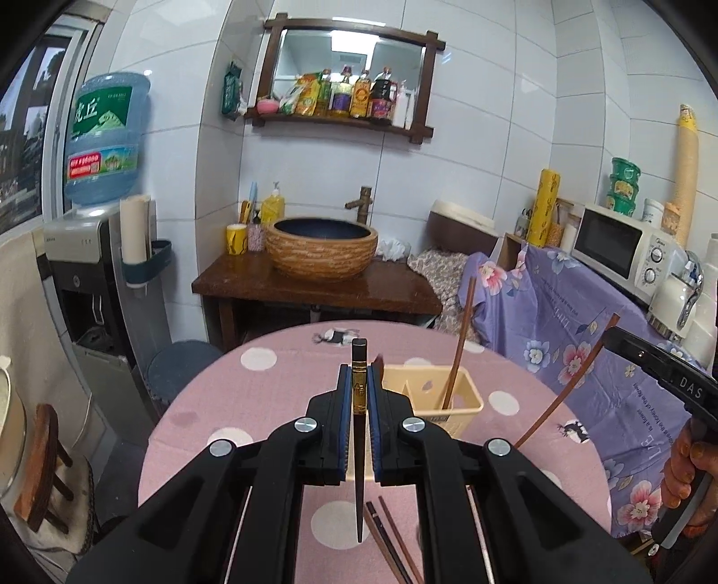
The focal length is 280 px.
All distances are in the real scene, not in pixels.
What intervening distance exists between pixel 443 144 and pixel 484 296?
70.9 centimetres

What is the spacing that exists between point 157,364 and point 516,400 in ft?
3.390

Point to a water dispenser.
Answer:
(85, 270)

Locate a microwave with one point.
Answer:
(619, 247)

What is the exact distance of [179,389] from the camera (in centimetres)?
66.3

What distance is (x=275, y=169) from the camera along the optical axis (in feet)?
3.349

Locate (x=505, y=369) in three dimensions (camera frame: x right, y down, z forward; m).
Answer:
(0.341, 0.158, 0.563)

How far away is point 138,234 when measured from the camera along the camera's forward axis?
510mm

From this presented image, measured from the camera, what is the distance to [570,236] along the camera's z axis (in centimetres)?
88.8

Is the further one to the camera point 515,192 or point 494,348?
point 515,192

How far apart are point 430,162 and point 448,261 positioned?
450 millimetres

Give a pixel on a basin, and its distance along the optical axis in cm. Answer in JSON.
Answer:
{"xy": [321, 245], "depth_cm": 75.5}

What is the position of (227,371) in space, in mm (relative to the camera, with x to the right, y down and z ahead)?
(-242, 129, 453)

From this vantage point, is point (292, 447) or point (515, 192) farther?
point (515, 192)

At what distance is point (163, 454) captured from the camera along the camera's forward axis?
0.268 m

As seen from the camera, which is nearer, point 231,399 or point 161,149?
point 231,399

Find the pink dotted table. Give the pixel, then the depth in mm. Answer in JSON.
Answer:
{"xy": [251, 395], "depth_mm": 416}

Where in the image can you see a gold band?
(359,391)

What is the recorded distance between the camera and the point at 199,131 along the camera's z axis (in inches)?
23.21

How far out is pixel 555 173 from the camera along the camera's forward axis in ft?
2.864

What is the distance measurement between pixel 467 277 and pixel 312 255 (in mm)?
493

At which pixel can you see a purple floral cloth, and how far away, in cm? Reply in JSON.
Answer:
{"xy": [561, 315], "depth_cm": 80.9}

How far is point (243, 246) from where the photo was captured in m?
1.000
